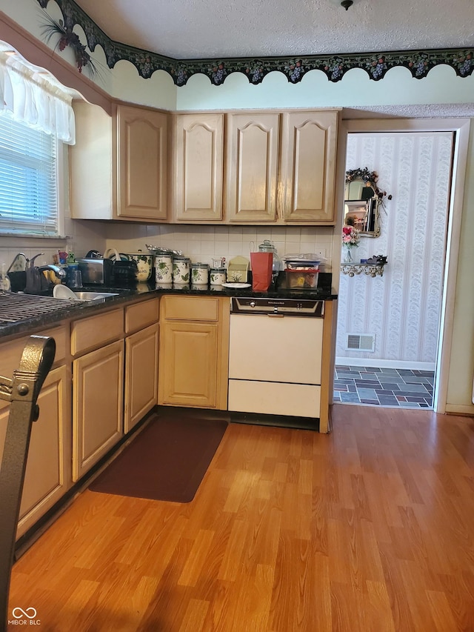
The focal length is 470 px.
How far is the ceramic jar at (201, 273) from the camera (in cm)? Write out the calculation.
Edge pixels: (200, 262), (200, 285)
True size: about 16.3 cm
Size in the image = 285 - 262 = 23 px
Depth = focal length * true size / size in the image = 470 * 16.3 / 23 = 333.1 cm
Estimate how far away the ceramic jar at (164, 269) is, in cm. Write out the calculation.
Edge pixels: (163, 254), (163, 284)
True size: about 21.8 cm
Size in the image = 284 - 254 = 30 px
Depth = focal length * true size / size in the image = 470 * 21.8 / 30 = 341.5 cm
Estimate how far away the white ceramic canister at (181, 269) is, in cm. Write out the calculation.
Edge pixels: (182, 256), (182, 285)
True size: about 21.2 cm
Size in the image = 285 - 256 = 29 px
Depth = focal length * true size / size in the image = 470 * 21.2 / 29 = 343.6 cm
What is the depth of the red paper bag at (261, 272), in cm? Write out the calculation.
Edge pixels: (261, 252), (261, 293)
True size: about 27.4 cm
Size in the image = 293 - 252 = 41 px
Depth = focal length * true size / size in the image = 470 * 27.4 / 41 = 314.1 cm
